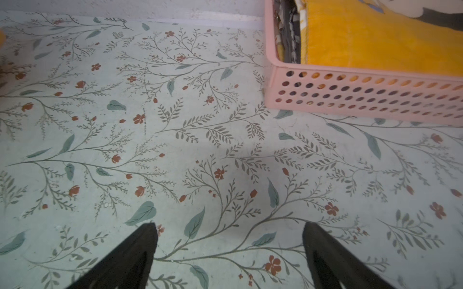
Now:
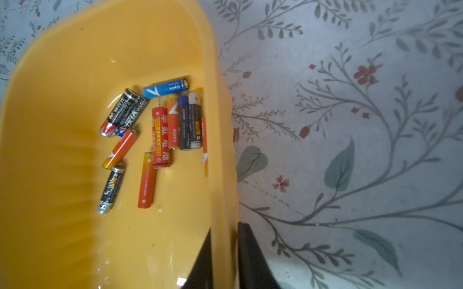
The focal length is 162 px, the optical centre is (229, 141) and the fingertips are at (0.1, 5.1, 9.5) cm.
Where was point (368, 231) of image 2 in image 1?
[198, 266]
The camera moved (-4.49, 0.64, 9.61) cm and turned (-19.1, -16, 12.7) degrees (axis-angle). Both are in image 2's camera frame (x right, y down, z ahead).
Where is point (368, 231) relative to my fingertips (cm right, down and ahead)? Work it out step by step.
In image 1: (198, 266)
Lens distortion: small
With the camera's turn undone = (198, 266) rotated by (19.1, 16, -12.7) degrees = (263, 194)
Parallax in x = 263 - 368 = -105 px
Pixels from centre = 263 - 229 = 34 px
Depth = (focal length * move right - pixels from centre * move ahead) / parallax = (162 * (-4.49) - 34 * 9.61) / (-105) = (-727.38 - 326.74) / (-105) = -1054.12 / (-105) = 10.0 cm
Right of the camera: about 8.6 cm
Down from the camera: about 5.2 cm
From the fingertips = (right, down, depth) - fingertips = (8.6, 5.2, 10.0) - (0.1, 5.1, 9.5) = (8.5, 0.1, 0.5) cm
If I closed now, would that point be between the fingertips? no
